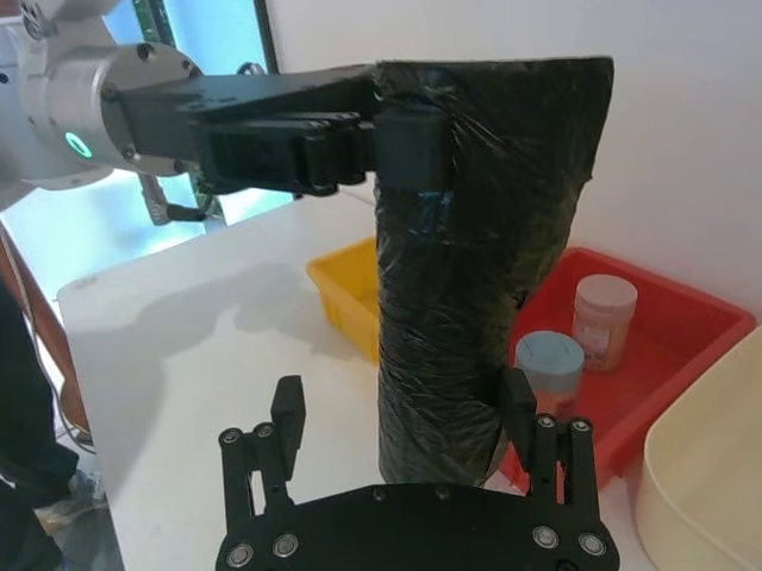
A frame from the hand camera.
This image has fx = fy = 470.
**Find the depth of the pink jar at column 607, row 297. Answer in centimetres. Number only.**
40.2

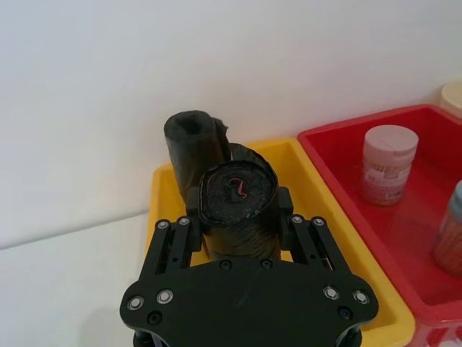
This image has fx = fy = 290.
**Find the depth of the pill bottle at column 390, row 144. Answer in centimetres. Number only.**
30.2

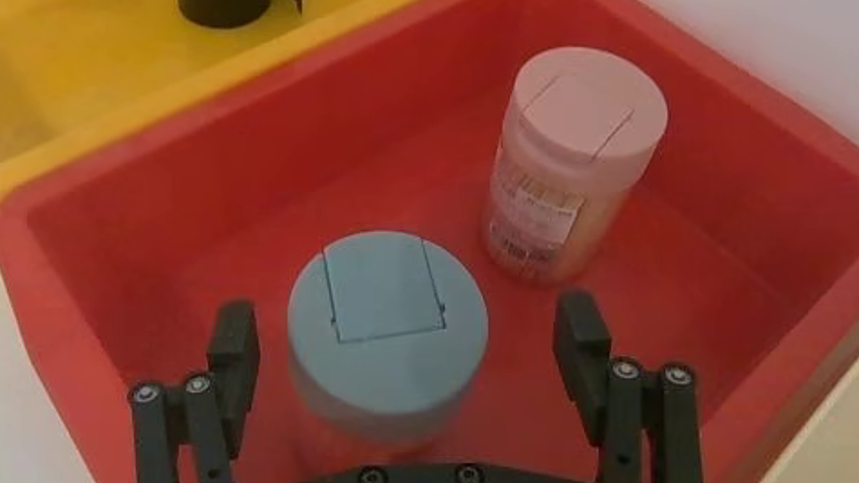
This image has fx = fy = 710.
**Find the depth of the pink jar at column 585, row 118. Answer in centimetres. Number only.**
22.2

